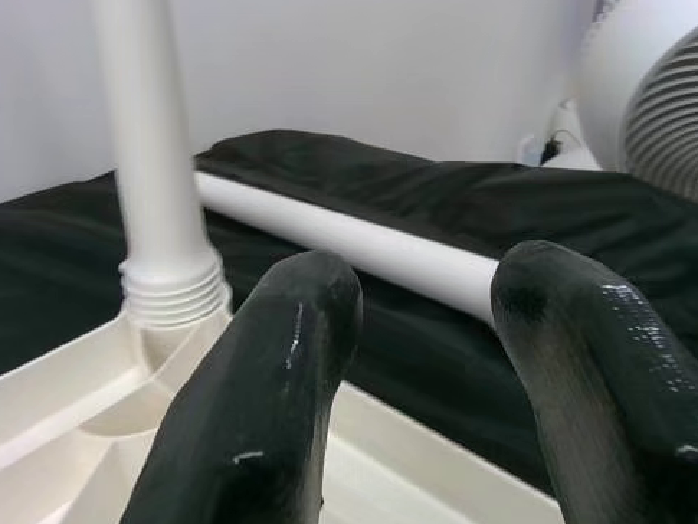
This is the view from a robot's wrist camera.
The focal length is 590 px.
[request] For this image, determine the depth of pixel [685, 59].
A. 48cm
B. 86cm
[reply] A
[request] How much distance separates the camera from pixel [262, 389]?
A. 6cm
B. 4cm
[reply] A
[request] So how far away from us is pixel [302, 281] in this picture?
A. 8cm
B. 14cm
[reply] A
[request] If I'm looking through this camera, how far away is pixel [674, 375]?
A. 4cm
B. 6cm
C. 9cm
[reply] B
[request] Pixel [659, 58] or pixel [292, 386]: which one is farther away from the camera?
A. pixel [659, 58]
B. pixel [292, 386]
[reply] A
[request] What is the distance between pixel [288, 330] and pixel [659, 58], measured point to point?
A. 53cm
B. 80cm
C. 120cm
D. 35cm
[reply] A
[request] From pixel [302, 281], how far is pixel [685, 59]?
A. 53cm
B. 26cm
[reply] A
[request] Give me the depth of pixel [288, 330].
A. 7cm
B. 13cm
C. 23cm
[reply] A
